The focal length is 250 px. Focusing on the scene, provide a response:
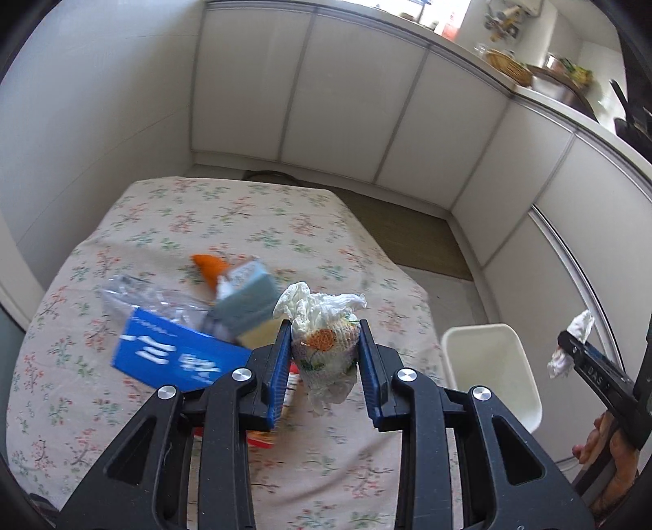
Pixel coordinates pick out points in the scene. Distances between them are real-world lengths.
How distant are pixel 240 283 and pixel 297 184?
0.897m

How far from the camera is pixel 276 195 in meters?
0.454

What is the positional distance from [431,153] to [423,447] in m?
1.050

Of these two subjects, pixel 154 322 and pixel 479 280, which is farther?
pixel 479 280

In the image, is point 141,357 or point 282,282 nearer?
point 141,357

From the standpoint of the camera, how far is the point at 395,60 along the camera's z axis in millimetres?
615

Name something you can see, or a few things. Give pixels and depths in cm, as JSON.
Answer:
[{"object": "grey-blue carton", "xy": [249, 298], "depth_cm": 17.6}, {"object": "blue box", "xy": [179, 355], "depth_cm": 15.0}, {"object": "bin", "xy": [489, 367], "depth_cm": 42.4}, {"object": "floral tablecloth", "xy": [204, 216], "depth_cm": 37.0}, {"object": "crumpled white tissue", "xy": [322, 326], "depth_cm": 10.8}]

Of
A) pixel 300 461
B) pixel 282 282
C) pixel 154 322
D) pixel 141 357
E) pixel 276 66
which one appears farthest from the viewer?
pixel 276 66

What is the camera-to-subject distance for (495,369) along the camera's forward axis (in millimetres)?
406

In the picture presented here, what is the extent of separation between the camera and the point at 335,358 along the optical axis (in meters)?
0.105

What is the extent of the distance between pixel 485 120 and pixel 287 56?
785 mm

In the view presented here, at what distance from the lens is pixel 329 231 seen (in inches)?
17.03

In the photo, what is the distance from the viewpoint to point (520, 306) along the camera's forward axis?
1.947 feet

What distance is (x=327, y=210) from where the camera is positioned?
475 mm

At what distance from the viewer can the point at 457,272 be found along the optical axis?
35.44 inches

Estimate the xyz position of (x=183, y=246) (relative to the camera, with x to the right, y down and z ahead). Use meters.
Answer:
(-0.205, -0.030, 0.321)

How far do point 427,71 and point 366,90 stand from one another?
0.794 ft

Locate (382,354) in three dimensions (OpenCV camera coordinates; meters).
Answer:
(0.022, 0.034, 0.091)
